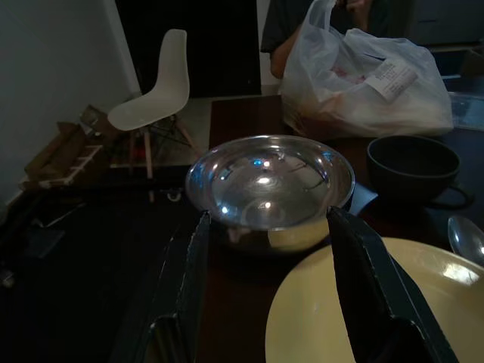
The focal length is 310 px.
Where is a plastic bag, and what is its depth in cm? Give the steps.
Position in the image: (362, 84)
Edges: (285, 70), (436, 66)
Apparent size = sqrt((436 - 285)**2 + (70 - 66)**2) = 151 px
True size ~ 23.5 cm
Distance = focal length * true size / apparent size = 310 * 23.5 / 151 = 48.2 cm
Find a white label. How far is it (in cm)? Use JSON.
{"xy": [393, 75], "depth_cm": 45.3}
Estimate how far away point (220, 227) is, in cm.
27.0
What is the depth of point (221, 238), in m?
0.28
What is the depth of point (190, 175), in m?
0.32
